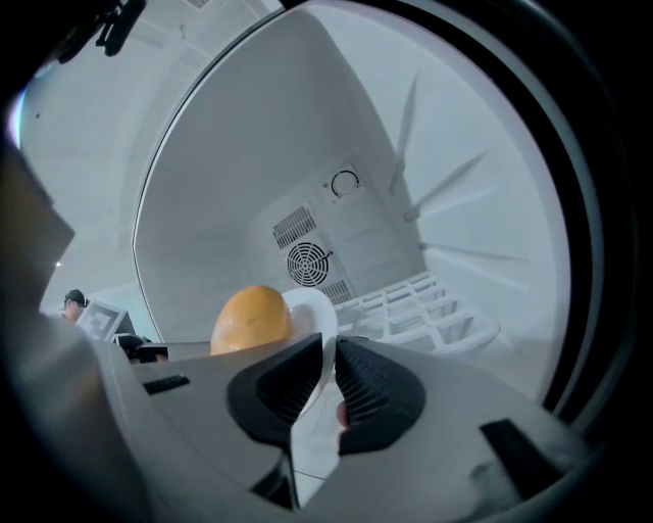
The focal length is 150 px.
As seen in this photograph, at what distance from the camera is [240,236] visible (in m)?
0.32

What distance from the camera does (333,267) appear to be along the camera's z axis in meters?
0.26

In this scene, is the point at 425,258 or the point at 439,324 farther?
the point at 425,258

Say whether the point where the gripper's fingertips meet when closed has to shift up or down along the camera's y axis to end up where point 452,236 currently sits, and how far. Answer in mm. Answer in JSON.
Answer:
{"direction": "up", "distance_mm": 68}

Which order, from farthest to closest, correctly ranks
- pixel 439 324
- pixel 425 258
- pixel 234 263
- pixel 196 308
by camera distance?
pixel 234 263 → pixel 196 308 → pixel 425 258 → pixel 439 324

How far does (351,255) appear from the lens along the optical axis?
0.25m

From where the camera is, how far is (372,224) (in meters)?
0.23

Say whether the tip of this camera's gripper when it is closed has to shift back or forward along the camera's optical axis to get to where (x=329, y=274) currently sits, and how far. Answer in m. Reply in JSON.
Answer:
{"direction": "forward", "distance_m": 0.155}

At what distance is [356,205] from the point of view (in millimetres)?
232

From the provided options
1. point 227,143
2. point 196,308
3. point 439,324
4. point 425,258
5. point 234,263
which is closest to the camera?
point 439,324

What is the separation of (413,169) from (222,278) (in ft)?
1.16

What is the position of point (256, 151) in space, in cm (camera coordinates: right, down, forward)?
(-8.1, -12.2, 14.6)

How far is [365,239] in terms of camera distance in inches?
9.30

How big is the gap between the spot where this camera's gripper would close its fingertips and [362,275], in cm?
15.7

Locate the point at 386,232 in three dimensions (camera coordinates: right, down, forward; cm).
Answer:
(9.0, -4.0, 22.4)

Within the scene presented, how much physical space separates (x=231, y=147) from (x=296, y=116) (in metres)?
0.07

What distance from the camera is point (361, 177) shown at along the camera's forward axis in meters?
0.22

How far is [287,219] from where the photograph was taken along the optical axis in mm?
275

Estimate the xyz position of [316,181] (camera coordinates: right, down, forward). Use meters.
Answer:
(-0.018, -0.131, 0.245)

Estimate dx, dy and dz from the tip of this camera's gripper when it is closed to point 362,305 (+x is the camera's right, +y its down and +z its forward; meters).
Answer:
(0.055, 0.012, 0.096)

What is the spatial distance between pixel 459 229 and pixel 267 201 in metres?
0.28

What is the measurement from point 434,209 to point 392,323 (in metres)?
0.10

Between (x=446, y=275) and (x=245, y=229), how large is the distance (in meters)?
0.35

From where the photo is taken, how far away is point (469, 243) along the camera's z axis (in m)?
0.07

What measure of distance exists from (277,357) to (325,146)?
0.798 ft

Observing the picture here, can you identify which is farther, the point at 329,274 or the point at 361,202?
the point at 329,274
